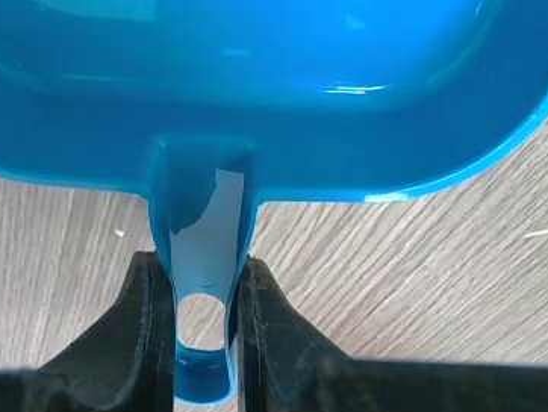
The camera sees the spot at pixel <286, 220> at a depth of 16.3 centimetres.
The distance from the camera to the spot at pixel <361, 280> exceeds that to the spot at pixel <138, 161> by 7.6 centimetres.
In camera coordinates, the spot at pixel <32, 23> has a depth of 11.1 centimetres.
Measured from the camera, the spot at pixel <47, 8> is 11.0 centimetres away.
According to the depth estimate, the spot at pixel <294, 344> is 8.9 centimetres from the camera.
